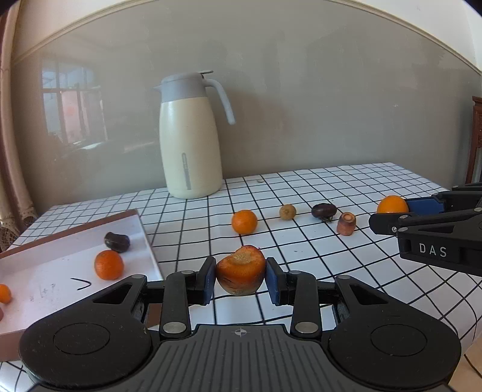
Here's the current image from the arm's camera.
From this photo, how wide is the cut orange carrot chunk at (240, 269) in m? Round it. Answer: Measured across, the cut orange carrot chunk at (240, 269) comes to 0.03 m.
Grasp planning: width of the tangerine at (244, 221) in m? Round it. Answer: In reality, the tangerine at (244, 221) is 0.04 m wide.
Which one is less deep in the scene, the tray at (60, 289) or the small brown fruit at (287, 211)? Answer: Checking the tray at (60, 289) against the small brown fruit at (287, 211), the one with less depth is the tray.
Who is nearer to the camera, the cream thermos jug at (189, 139) or the dark chestnut at (324, 210)? Answer: Of the two, the cream thermos jug at (189, 139) and the dark chestnut at (324, 210), the one nearest the camera is the dark chestnut.
